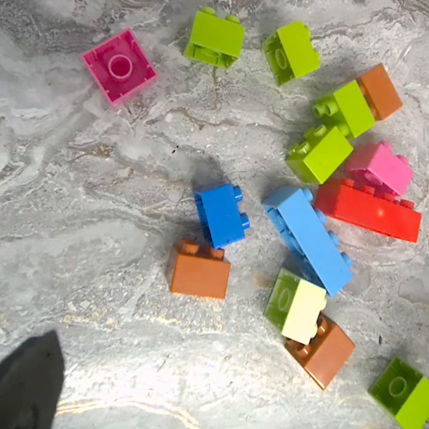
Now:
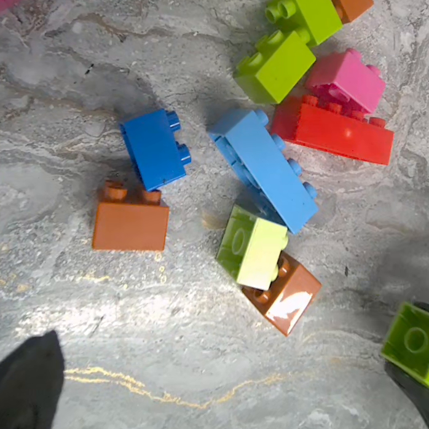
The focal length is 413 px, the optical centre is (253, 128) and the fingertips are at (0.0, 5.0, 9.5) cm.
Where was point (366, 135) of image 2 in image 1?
[397, 215]
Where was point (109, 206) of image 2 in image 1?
[184, 257]
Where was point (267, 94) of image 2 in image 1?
[312, 176]
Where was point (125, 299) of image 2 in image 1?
[187, 341]
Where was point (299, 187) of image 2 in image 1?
[337, 256]
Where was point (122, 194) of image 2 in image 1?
[195, 249]
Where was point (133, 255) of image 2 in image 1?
[197, 304]
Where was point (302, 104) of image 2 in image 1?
[341, 185]
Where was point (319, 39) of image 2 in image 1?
[356, 133]
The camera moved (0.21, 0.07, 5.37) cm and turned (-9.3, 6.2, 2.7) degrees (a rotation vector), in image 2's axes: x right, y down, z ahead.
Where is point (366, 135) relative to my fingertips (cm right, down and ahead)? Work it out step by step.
In image 1: (397, 215)
Lens distortion: small
Without the rotation = (397, 215) rotated by (9.3, -6.2, -2.7) degrees = (348, 140)
Disparity in x = 348 − 366 = -18 px
Pixels from centre = 348 − 253 = 95 px
Depth = (focal length × move right − pixels from centre × move ahead) ÷ disparity = (413 × 0.21 − 95 × 5.37) ÷ (-18) = (86.73 − 510.15) ÷ (-18) = -423.42 ÷ (-18) = 23.5 cm
Right of the camera = (x − centre x) × depth ÷ focal length = (366 − 253) × 23.5 ÷ 413 = 6.4 cm
Down from the camera = (y − centre y) × depth ÷ focal length = (135 − 128) × 23.5 ÷ 413 = 0.4 cm
Offset = (right, down, depth) − fingertips = (6.4, 0.4, 23.5) − (0.0, 5.0, 9.5) = (6.4, -4.6, 14.0) cm
Between the fingers? no
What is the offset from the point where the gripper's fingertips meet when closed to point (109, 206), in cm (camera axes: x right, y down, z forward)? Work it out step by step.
In image 1: (184, 257)
Lens distortion: small
Without the rotation = (184, 257) rotated by (9.3, -6.2, -2.7) degrees = (145, 193)
Disparity in x = 145 − 109 = 36 px
Pixels from centre = 145 − 253 = -108 px
Depth = (focal length × move right − pixels from centre × move ahead) ÷ disparity = (413 × 0.21 − (-108) × 5.37) ÷ 36 = (86.73 − (-579.96)) ÷ 36 = 666.69 ÷ 36 = 18.5 cm
Right of the camera ≈ -6.5 cm
Down from the camera ≈ 3.3 cm
Offset = (right, down, depth) − fingertips = (-6.5, 3.3, 18.5) − (0.0, 5.0, 9.5) = (-6.5, -1.7, 9.0) cm
Between the fingers? no
